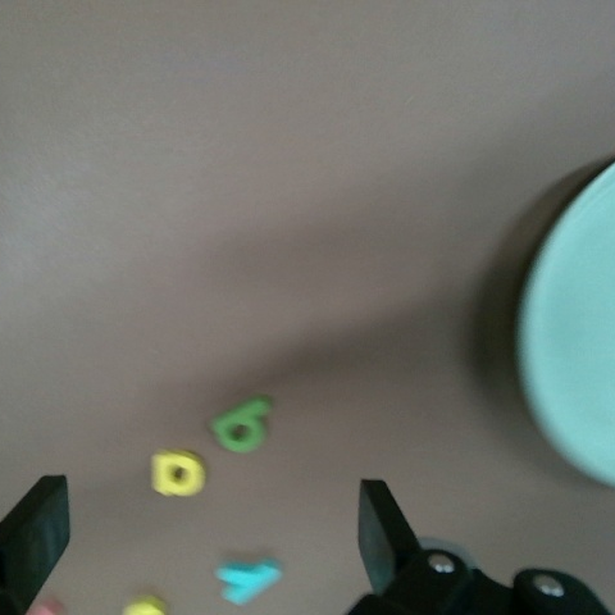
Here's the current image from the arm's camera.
> Teleop check — nudging the hand 0.09 metres forward, would it still be short of the yellow neighbour? True or false?
true
> How much lateral travel brings the tool tip in line with the yellow neighbour? Answer in a sentence.
It's 0.031 metres left.
> Forward distance along the approach axis, fingertips to the olive letter? Answer in a sentence.
That'd be 0.116 metres.
